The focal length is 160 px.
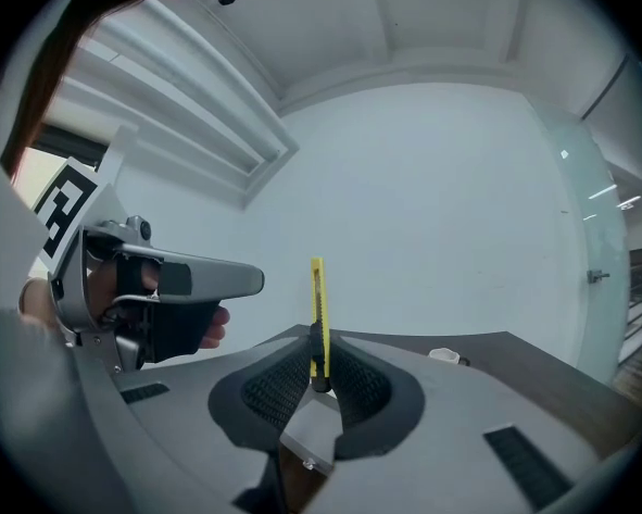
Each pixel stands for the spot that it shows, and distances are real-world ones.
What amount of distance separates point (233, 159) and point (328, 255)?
128.5cm

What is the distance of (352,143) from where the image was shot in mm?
1074

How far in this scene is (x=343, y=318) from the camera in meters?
0.930

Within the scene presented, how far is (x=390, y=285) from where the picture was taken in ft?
2.850

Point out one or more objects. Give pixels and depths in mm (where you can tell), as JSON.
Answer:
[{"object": "small white cup", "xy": [444, 355], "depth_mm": 449}, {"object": "dark table", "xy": [532, 376]}, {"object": "box", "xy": [314, 428]}, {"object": "utility knife", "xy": [317, 306]}]

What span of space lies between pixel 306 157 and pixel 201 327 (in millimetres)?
1392

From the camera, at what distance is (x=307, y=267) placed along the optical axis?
3.473ft

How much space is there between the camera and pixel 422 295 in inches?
31.58

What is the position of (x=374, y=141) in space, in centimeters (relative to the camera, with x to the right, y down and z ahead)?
(38.9, -83.2, 101.7)

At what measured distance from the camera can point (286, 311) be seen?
107.2 centimetres

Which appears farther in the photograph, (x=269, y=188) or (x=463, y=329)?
(x=269, y=188)

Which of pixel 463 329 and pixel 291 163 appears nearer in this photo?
pixel 463 329

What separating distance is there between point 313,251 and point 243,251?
25.15 inches

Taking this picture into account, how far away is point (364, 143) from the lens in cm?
104.1

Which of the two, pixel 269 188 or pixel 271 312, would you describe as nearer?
pixel 271 312

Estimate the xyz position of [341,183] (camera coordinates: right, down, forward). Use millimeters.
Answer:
(142, -504, 1060)

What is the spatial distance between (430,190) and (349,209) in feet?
1.707

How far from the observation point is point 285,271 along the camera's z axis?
1.119 meters
